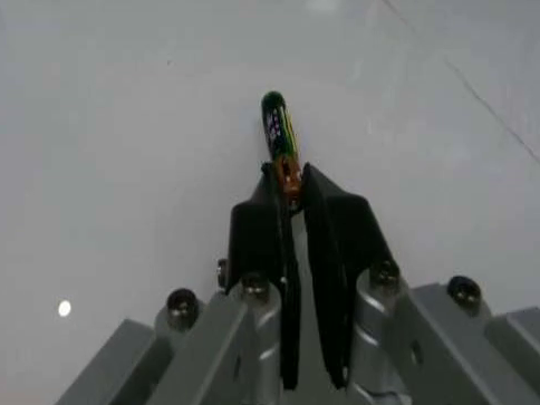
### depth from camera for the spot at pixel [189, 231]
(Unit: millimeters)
Approximately 110 millimeters.

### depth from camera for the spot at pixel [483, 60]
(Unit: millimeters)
Approximately 154 millimeters.

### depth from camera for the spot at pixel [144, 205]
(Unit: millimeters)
Approximately 115 millimeters.

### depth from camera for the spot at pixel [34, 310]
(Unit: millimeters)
Approximately 97 millimeters.

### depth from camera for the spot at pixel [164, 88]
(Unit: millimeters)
Approximately 146 millimeters.

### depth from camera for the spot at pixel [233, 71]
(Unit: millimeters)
Approximately 151 millimeters.

